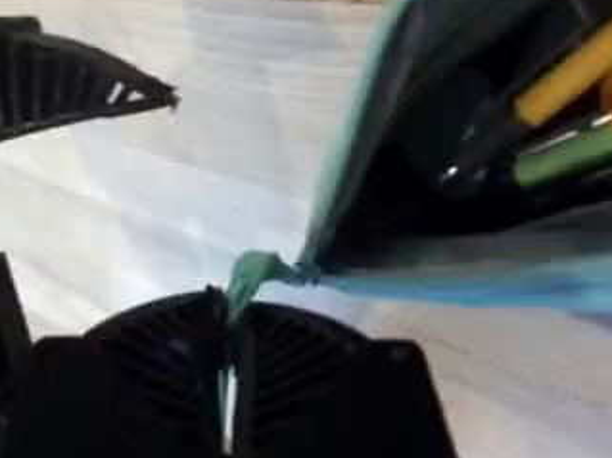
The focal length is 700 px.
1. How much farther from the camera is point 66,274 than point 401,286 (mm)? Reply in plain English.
Point 66,274 sits 309 mm further back.
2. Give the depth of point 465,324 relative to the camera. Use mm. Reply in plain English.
307 mm from the camera.
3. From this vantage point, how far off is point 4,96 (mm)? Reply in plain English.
229 mm, roughly.
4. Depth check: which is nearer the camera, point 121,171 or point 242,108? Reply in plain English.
Point 242,108 sits closer.
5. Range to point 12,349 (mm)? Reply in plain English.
Approximately 283 mm.
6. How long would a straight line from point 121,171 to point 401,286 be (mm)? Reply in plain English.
Somewhere around 264 mm.
